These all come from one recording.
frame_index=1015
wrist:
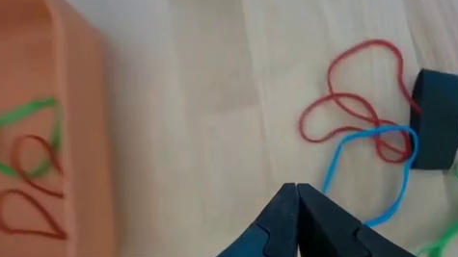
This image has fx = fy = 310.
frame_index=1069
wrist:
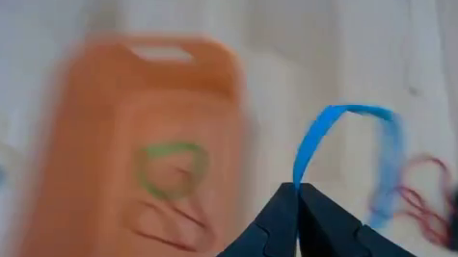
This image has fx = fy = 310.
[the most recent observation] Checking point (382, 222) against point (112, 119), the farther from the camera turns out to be point (112, 119).
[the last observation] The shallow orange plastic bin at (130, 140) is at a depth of 31 centimetres.
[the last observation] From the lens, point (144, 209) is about 29 centimetres away.
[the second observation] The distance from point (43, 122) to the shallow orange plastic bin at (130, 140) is 10 centimetres.
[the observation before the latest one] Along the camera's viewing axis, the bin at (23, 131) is 23 centimetres out.
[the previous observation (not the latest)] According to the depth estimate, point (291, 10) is 19 centimetres from the camera.
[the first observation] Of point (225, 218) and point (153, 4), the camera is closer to point (225, 218).
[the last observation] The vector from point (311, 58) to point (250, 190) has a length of 14 centimetres.
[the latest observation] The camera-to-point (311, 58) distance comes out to 30 centimetres.
